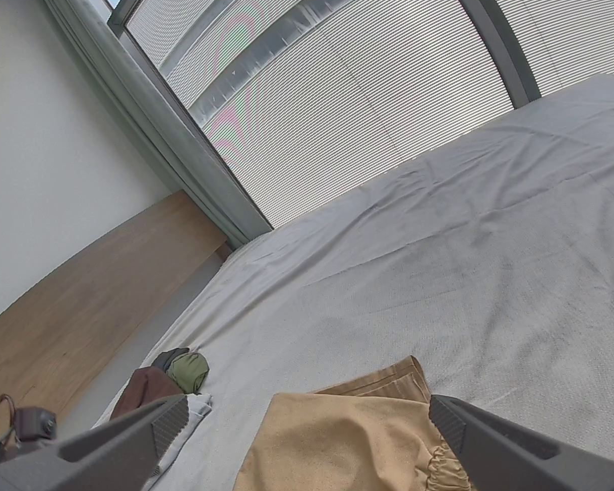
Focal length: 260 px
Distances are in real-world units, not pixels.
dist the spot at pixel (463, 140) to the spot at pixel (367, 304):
75.0 cm
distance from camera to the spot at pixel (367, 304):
39.2 cm
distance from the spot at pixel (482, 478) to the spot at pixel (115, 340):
111.1 cm
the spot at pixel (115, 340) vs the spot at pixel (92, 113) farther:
the spot at pixel (92, 113)
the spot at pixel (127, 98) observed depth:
111.7 cm
